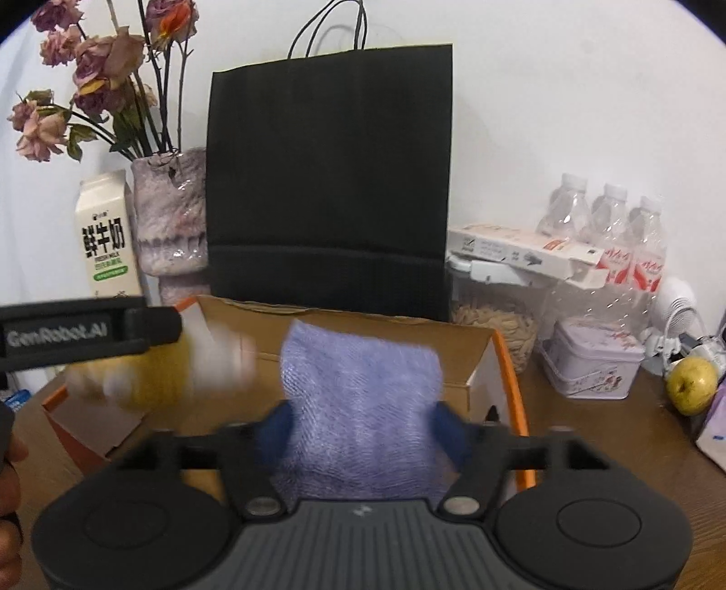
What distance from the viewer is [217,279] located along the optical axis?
0.352 meters

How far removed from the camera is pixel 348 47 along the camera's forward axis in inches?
12.07

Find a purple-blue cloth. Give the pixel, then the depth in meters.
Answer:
(359,400), 0.134 meters

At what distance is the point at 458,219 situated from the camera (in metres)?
0.387

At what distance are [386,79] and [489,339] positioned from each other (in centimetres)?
25.1

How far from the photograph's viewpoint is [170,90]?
0.335 m

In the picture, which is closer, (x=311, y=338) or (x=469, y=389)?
(x=311, y=338)

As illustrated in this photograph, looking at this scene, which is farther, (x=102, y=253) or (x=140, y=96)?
(x=102, y=253)

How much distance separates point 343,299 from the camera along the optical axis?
32.8 centimetres

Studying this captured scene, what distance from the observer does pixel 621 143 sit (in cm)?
28.5

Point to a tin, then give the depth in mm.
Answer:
[595,363], 282 mm

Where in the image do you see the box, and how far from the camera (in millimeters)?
(472, 359), 307 millimeters

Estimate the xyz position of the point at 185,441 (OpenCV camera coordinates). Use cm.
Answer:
(-4.7, 3.0, 7.7)

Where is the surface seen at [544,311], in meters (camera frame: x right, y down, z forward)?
(0.185, -0.016, 0.312)

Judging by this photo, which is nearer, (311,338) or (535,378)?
(311,338)

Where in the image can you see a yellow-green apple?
[692, 386]

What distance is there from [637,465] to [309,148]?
16.50 inches

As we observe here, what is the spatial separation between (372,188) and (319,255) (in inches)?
3.23

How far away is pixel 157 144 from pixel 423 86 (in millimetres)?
292

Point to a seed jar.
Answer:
(495, 322)

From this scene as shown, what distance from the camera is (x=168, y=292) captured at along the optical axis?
0.373m

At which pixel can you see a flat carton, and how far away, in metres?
(522,250), 0.268 metres

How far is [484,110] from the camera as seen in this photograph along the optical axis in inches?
12.52
